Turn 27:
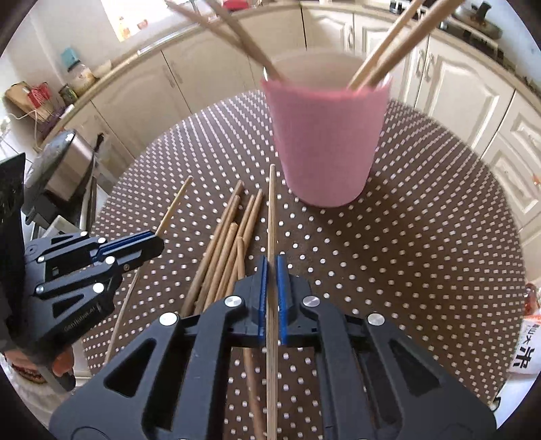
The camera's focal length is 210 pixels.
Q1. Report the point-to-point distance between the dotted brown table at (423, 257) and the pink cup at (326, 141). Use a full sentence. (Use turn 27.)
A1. Measured in 3D, the distance from the dotted brown table at (423, 257) to the pink cup at (326, 141) is 123 mm.

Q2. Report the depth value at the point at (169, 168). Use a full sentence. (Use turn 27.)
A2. The point at (169, 168) has a depth from the camera of 234 mm.

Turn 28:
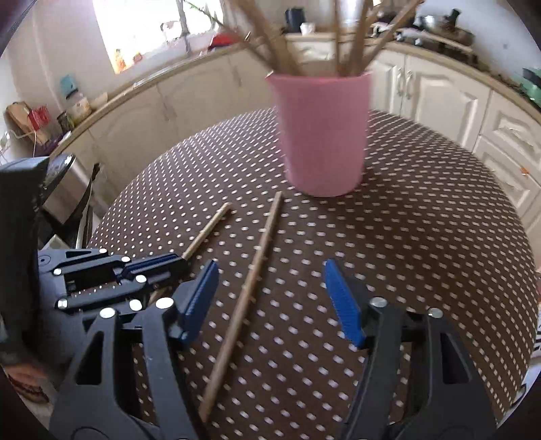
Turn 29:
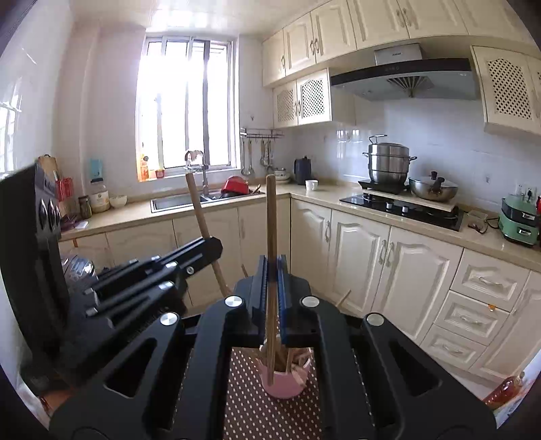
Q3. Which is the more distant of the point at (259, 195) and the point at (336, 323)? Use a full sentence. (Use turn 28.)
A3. Between the point at (259, 195) and the point at (336, 323), the one lying at greater depth is the point at (259, 195).

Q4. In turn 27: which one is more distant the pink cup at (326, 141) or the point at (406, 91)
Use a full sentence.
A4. Of the pink cup at (326, 141) and the point at (406, 91), the more distant from the viewpoint is the point at (406, 91).

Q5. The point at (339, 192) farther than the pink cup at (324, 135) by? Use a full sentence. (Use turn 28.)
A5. Compared with the pink cup at (324, 135), the point at (339, 192) is farther from the lens by 46 mm.

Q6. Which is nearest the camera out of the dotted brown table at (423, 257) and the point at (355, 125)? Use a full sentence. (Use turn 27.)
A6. For the dotted brown table at (423, 257) versus the point at (355, 125), closer to the camera is the point at (355, 125).

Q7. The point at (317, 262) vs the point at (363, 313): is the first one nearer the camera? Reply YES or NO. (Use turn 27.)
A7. NO

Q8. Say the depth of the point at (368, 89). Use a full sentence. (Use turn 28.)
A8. The point at (368, 89) lies at roughly 112 mm from the camera.

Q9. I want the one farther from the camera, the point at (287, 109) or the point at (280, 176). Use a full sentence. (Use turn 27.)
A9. Between the point at (287, 109) and the point at (280, 176), the greater distance from the camera belongs to the point at (280, 176).

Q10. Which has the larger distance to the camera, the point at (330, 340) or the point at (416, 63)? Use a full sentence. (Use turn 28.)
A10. For the point at (330, 340) versus the point at (416, 63), the deeper object is the point at (416, 63).

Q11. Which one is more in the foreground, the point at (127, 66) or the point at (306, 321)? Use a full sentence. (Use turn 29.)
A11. Comparing the point at (127, 66) with the point at (306, 321), the nearer to the camera is the point at (306, 321).

